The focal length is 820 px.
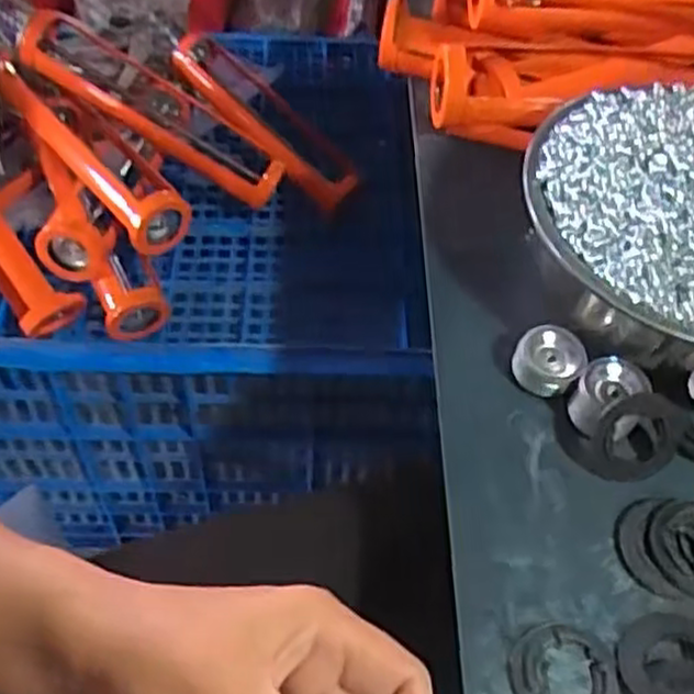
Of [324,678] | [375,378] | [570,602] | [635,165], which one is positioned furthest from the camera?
[375,378]

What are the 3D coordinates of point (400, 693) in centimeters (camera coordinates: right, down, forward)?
(1.8, 11.8, 28.2)

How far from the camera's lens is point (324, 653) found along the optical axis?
28.6cm

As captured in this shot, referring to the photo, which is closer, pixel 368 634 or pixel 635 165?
pixel 368 634

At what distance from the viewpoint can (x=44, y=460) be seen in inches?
32.14

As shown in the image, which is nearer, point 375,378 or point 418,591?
point 418,591

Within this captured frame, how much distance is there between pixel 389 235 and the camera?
703mm

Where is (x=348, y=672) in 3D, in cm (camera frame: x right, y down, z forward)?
(0.0, 11.3, 28.7)

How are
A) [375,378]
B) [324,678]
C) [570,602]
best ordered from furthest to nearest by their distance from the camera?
1. [375,378]
2. [570,602]
3. [324,678]

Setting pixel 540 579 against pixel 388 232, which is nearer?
pixel 540 579

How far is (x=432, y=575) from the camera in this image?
450mm

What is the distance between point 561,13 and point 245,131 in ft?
1.052

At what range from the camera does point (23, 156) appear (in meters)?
0.804

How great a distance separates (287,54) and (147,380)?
17.67 inches

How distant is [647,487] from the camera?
0.418 meters

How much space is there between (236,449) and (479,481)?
1.378 feet

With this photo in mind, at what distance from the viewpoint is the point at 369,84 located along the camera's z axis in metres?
0.888

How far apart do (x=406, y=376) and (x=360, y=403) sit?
0.077m

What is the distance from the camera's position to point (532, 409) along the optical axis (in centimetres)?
44.5

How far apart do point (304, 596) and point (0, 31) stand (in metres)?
0.640

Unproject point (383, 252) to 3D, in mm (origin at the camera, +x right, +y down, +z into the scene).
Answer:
(31, -82, 699)

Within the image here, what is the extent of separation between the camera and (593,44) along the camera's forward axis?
1.779 feet

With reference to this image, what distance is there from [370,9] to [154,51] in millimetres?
264
